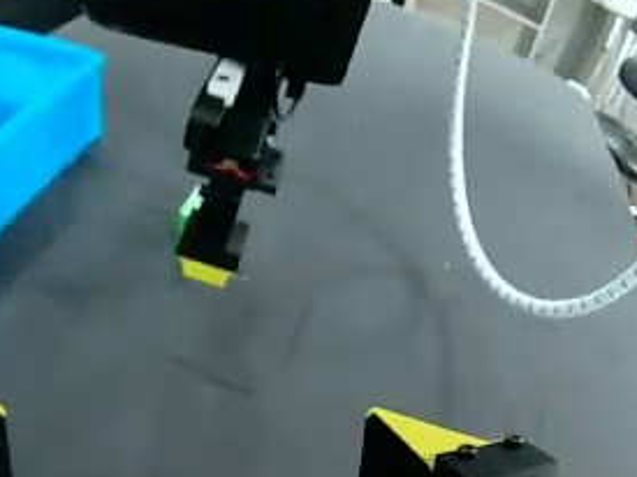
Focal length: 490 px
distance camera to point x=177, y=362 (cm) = 24.3
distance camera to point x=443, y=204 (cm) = 39.7
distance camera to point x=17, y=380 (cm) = 20.6
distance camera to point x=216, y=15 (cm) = 15.1
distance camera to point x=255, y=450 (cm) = 22.5
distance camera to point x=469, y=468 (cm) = 7.9
